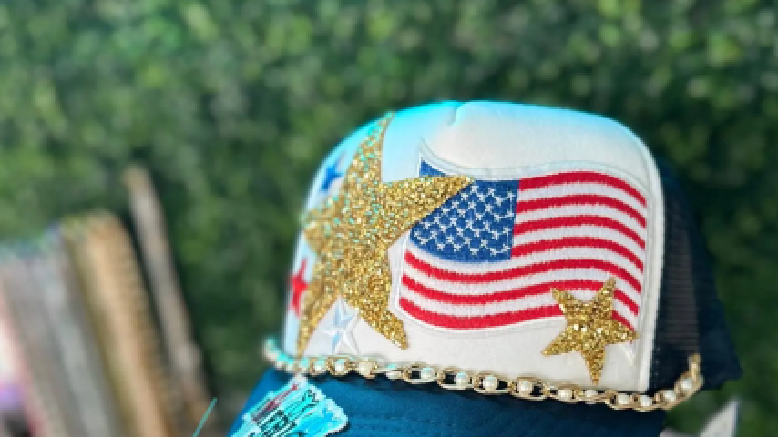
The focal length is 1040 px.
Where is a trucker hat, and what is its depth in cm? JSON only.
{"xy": [474, 339], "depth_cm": 40.7}
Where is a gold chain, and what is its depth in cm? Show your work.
Pixel: (491, 381)
Edges: (268, 359), (691, 396)
Apparent size = sqrt((691 - 268)^2 + (396 - 359)^2) = 425 px
Physical size: about 16.7 cm
Distance from the camera = focal length * physical size / apparent size = 1040 * 16.7 / 425 = 40.9 cm
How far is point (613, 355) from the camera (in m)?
0.41
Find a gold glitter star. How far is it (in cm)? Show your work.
Pixel: (365, 239)
Edges: (299, 354), (392, 115)
Apparent size = sqrt((392 - 299)^2 + (354 - 115)^2) = 256 px
Physical size: about 10.4 cm
Distance from the camera = focal length * physical size / apparent size = 1040 * 10.4 / 256 = 42.2 cm
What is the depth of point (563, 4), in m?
0.61
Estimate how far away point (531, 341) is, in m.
0.41
